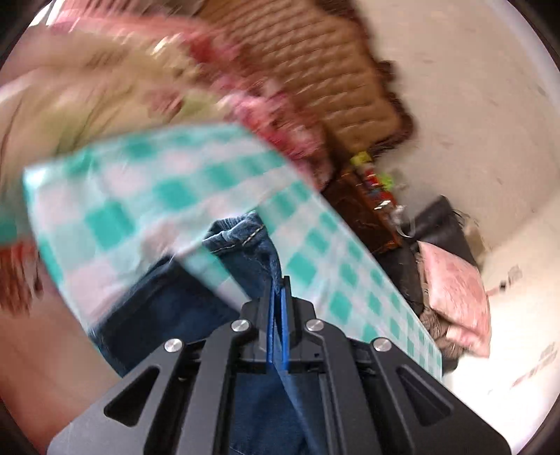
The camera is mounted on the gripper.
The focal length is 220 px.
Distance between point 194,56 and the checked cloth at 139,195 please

0.915 metres

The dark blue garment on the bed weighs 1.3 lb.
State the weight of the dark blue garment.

The dark blue garment weighs 1.3 lb.

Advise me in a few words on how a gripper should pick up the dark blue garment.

Pinch a raised fold and lift slowly.

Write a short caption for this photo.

Gripper reaching over clothing on a bed

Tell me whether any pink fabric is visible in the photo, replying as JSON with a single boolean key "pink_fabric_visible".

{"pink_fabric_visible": true}

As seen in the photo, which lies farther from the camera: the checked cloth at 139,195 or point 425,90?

Point 425,90

